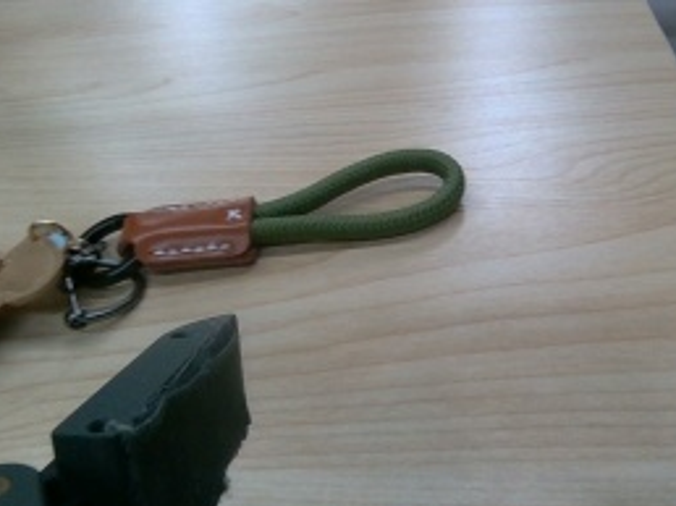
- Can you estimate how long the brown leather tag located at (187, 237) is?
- Roughly 0.037 m
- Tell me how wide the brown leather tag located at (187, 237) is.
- Roughly 0.018 m
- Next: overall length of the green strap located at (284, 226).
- Roughly 0.064 m
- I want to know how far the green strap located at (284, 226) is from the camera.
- Roughly 0.166 m
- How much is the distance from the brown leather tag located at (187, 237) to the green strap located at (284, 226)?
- Roughly 0.027 m
